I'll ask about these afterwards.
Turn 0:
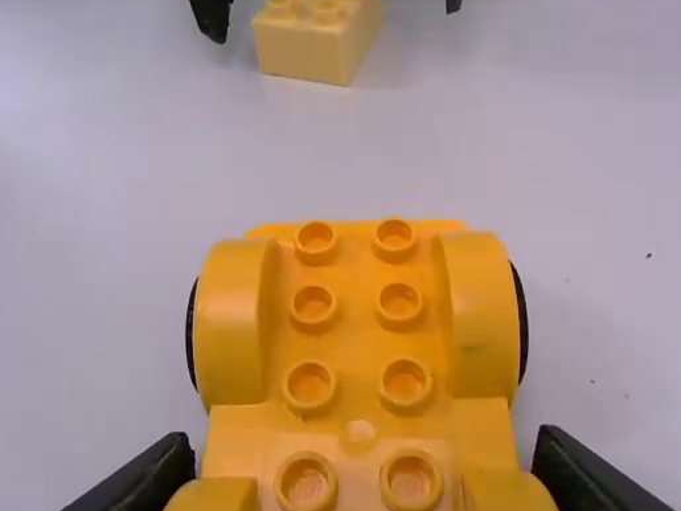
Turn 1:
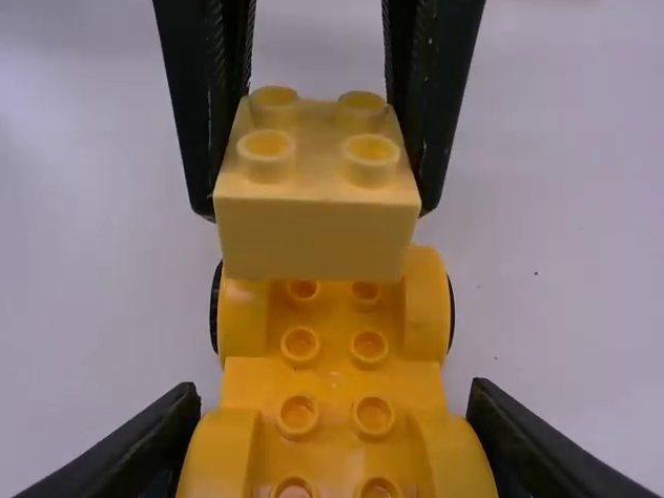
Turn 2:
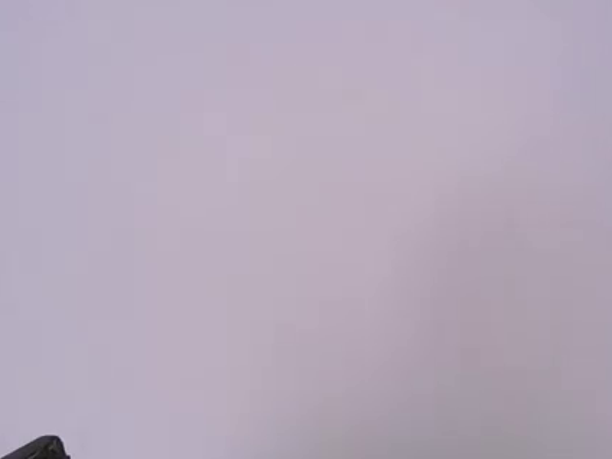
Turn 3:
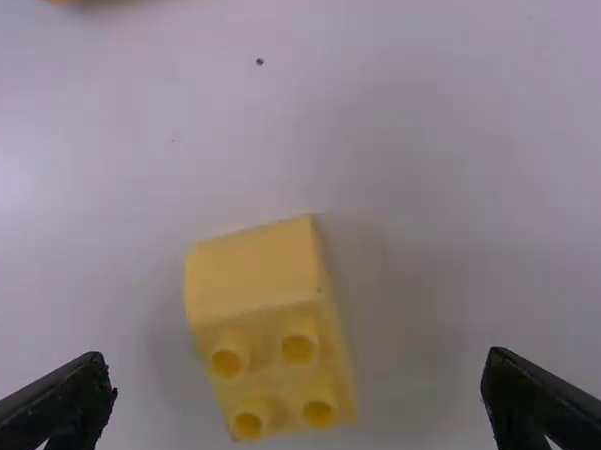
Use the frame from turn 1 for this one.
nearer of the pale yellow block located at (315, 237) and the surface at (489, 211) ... pale yellow block located at (315, 237)
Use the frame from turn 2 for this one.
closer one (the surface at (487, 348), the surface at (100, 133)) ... surface at (487, 348)
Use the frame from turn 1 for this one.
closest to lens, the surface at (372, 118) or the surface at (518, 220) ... surface at (372, 118)
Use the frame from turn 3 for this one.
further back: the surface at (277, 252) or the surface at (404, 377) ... surface at (404, 377)
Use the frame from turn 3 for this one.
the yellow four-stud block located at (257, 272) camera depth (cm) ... 8.8
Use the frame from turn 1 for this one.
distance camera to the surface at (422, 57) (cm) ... 6.9
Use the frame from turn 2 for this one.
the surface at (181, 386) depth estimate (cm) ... 20.9
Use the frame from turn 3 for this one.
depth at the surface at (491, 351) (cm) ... 9.2
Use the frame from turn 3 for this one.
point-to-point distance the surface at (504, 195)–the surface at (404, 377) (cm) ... 5.7
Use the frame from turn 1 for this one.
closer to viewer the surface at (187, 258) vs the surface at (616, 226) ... surface at (187, 258)
